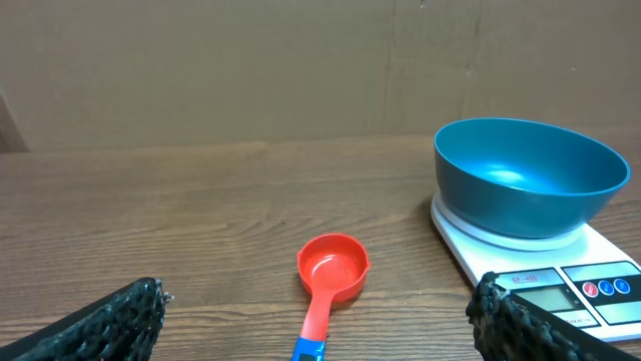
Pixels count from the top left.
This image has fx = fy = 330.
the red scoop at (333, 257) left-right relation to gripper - Right.
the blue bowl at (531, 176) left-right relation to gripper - Right.
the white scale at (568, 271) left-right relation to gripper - Right.
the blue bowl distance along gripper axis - 27.5 cm.
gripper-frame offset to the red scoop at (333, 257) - Right: 1.1 cm, then down: 13.6 cm, then forward: 18.5 cm.
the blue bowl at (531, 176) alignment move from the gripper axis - Right: 24.7 cm, then down: 9.1 cm.
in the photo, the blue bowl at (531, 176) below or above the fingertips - Above.
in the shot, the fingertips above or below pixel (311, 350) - Above.
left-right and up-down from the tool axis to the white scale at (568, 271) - Right: 22.1 cm, then down: 12.7 cm.
